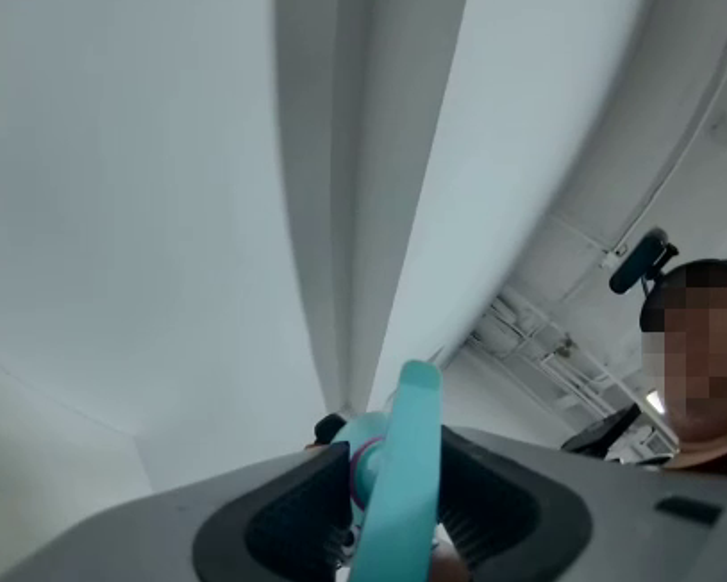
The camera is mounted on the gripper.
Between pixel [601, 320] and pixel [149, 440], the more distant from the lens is pixel [601, 320].
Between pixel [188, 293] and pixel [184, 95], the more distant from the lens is pixel [188, 293].
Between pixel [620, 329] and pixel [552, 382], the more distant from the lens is pixel [552, 382].
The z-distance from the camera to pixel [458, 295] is 42 inches.
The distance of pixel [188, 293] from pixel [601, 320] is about 99 inches.
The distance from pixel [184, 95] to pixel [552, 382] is 127 inches.
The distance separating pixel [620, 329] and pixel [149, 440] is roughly 109 inches.
